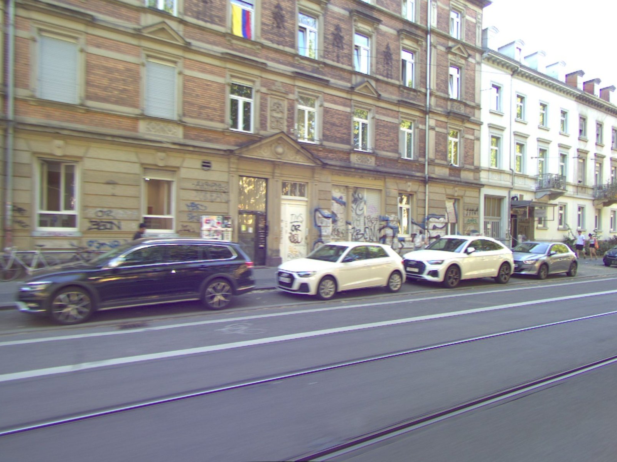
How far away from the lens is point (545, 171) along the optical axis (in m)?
26.7

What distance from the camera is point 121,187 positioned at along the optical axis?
12795mm

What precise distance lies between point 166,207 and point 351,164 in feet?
28.3

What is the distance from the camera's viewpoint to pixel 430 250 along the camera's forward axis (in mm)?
12921

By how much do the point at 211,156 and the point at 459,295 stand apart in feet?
32.6

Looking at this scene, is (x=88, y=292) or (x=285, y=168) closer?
(x=88, y=292)

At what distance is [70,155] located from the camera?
12.1 metres

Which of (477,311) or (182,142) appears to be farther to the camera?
(182,142)

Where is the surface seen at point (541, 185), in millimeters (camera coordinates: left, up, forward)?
(-15939, 2993, 26746)

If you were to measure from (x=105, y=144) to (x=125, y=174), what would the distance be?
1124 mm

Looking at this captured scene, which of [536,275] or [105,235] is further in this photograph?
[536,275]

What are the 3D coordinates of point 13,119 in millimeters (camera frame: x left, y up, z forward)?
(8775, 3190, 10939)

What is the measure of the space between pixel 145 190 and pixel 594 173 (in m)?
35.7

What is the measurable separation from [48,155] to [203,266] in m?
7.76

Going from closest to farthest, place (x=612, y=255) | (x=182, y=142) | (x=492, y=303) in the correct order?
(x=492, y=303) < (x=182, y=142) < (x=612, y=255)

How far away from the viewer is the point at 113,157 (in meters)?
12.7

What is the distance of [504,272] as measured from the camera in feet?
46.3

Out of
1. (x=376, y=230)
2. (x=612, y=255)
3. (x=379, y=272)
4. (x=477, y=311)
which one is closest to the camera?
(x=477, y=311)

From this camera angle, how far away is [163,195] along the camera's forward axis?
47.3 feet

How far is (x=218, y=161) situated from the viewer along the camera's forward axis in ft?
48.2

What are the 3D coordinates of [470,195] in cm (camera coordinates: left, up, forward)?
(-970, 204, 2327)

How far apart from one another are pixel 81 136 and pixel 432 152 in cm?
1718

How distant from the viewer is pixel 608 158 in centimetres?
3429
